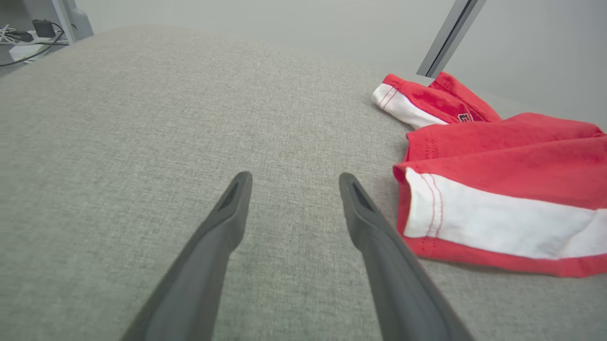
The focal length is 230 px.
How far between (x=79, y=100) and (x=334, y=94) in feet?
0.723

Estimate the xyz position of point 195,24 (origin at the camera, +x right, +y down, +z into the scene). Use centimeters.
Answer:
(-28.9, -38.0, 61.1)

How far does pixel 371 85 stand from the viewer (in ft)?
0.886

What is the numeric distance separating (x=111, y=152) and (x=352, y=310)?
16.8cm

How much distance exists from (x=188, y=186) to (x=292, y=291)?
83 mm

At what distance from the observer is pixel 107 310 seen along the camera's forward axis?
3.64 inches

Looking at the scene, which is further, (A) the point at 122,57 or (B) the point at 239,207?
(A) the point at 122,57

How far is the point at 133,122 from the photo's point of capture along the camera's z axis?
0.165 m

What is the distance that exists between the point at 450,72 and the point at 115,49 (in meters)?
0.737

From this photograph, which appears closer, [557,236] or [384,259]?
[384,259]

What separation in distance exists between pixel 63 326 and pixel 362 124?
0.218 metres

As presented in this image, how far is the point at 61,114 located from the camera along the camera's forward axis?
162 millimetres

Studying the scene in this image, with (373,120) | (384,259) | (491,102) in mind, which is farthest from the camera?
(491,102)

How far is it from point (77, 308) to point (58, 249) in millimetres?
32

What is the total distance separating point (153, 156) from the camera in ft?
0.482

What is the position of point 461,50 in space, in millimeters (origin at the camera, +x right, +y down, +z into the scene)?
(415, -301, 591)

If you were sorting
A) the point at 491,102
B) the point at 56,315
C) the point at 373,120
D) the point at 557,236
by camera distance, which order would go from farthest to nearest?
the point at 491,102, the point at 373,120, the point at 557,236, the point at 56,315

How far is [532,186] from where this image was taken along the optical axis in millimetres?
143

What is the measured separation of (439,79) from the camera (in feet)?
0.851

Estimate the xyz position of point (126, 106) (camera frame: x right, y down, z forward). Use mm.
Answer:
(-138, -46, 177)

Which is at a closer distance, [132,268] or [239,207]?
[239,207]

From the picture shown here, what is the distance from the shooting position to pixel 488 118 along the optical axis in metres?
0.220

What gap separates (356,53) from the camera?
0.623 meters
